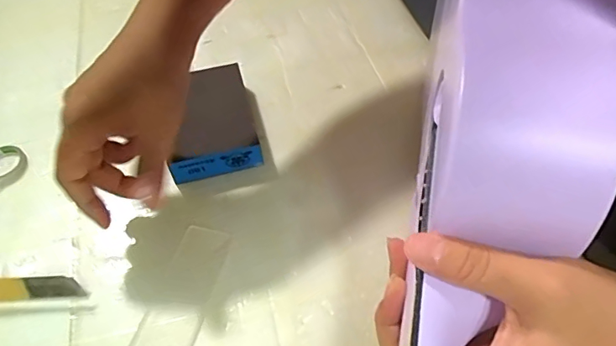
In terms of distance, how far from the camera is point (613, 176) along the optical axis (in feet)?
0.603

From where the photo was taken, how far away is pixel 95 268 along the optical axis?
12.99 inches

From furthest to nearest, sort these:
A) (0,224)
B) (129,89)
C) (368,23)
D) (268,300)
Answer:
1. (368,23)
2. (0,224)
3. (268,300)
4. (129,89)

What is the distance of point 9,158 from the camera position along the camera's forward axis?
15.51 inches

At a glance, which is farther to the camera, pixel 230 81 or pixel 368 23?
pixel 368 23

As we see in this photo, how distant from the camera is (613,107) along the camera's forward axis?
186 millimetres

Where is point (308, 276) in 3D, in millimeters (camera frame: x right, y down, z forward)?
(0, 67, 316)

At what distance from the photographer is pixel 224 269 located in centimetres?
32.5

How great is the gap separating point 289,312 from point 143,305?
0.307 ft

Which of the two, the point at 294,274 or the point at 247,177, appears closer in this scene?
the point at 294,274

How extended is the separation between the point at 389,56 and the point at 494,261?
11.41 inches

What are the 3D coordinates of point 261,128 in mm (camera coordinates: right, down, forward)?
(-39, -37, 406)

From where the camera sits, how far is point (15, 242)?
0.347 m

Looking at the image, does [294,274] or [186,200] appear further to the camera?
[186,200]

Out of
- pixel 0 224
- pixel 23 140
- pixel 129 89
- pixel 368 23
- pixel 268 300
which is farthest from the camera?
pixel 368 23

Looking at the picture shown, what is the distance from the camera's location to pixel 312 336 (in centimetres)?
29.3

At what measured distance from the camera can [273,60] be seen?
1.502 ft

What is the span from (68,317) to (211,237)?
10.1 centimetres

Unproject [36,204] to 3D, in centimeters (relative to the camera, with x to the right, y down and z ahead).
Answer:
(-20.2, 2.3, 36.5)

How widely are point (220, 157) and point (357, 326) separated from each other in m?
0.156

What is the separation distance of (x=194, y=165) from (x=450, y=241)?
0.707 feet

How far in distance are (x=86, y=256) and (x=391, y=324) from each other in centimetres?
21.7

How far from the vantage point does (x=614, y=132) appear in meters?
0.184
